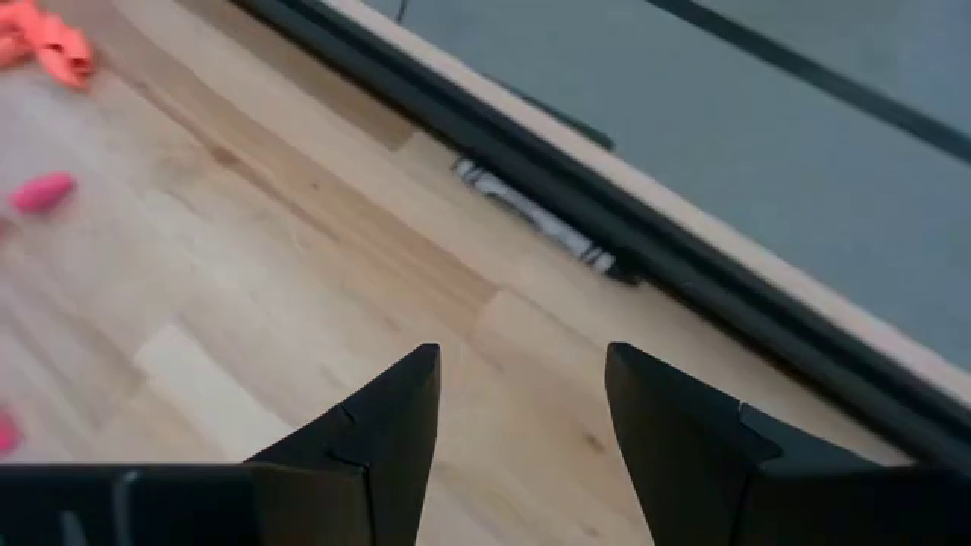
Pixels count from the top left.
delta to the black frame rail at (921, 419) (gripper frame) = 5.3 inches to the right, 1.8 inches down and 1.5 inches forward
